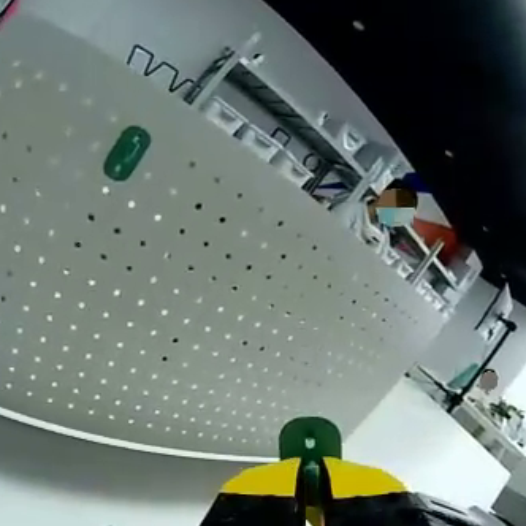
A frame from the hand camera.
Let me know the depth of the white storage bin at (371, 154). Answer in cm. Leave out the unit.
274.3
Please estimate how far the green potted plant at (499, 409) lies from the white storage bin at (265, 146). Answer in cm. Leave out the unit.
353.8
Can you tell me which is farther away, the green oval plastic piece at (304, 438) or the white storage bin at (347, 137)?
white storage bin
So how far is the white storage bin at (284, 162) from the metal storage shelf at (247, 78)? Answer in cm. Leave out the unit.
70.9
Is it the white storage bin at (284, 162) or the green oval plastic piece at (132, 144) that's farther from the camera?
white storage bin
